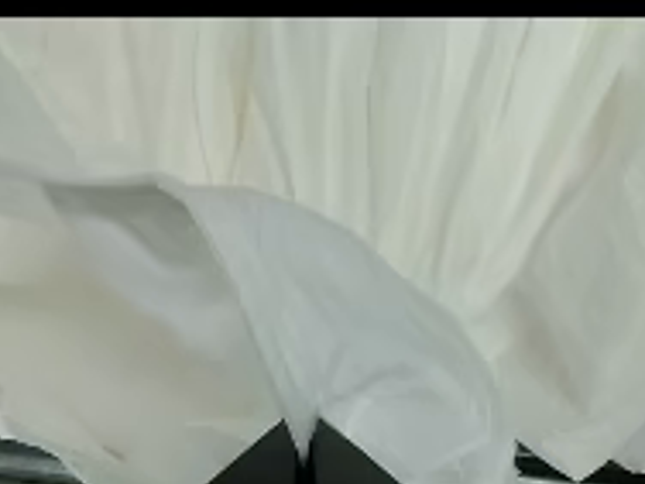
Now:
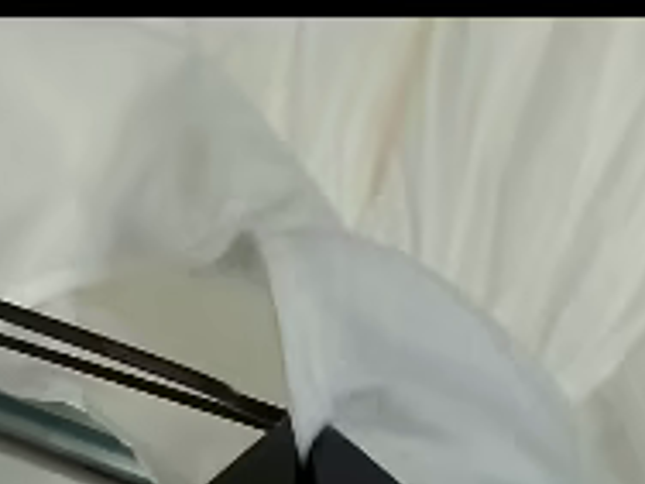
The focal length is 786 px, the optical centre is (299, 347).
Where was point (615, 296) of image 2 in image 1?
[504, 193]
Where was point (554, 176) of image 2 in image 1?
[413, 83]
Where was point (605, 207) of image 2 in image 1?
[472, 104]
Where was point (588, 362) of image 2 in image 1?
[493, 265]
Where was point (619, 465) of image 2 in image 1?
[544, 361]
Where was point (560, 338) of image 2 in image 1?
[460, 247]
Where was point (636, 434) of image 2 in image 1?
[554, 326]
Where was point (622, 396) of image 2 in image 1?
[534, 291]
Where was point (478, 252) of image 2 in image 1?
[356, 178]
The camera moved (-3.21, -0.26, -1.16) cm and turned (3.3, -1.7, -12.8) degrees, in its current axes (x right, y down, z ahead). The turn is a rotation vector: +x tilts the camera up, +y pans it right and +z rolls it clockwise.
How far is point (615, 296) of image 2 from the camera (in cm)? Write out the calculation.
Same point in image 1: (504, 193)
Lens distortion: small
With the camera's turn undone = (504, 193) rotated by (-3.3, 1.7, 12.8) degrees = (551, 290)
Disparity in x = 551 − 615 = -64 px
Pixels from centre = 551 − 299 = 252 px
Depth = (focal length × move right − pixels from centre × move ahead) ÷ disparity = (786 × (-3.21) − 252 × (-1.16)) ÷ (-64) = (-2523.06 − (-292.32)) ÷ (-64) = -2230.74 ÷ (-64) = 34.9 cm
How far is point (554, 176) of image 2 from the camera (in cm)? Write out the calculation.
Same point in image 1: (413, 83)
Lens distortion: small
With the camera's turn undone = (413, 83) rotated by (-3.3, 1.7, 12.8) degrees = (485, 165)
Disparity in x = 485 − 554 = -69 px
Pixels from centre = 485 − 299 = 186 px
Depth = (focal length × move right − pixels from centre × move ahead) ÷ disparity = (786 × (-3.21) − 186 × (-1.16)) ÷ (-69) = (-2523.06 − (-215.76)) ÷ (-69) = -2307.3 ÷ (-69) = 33.4 cm
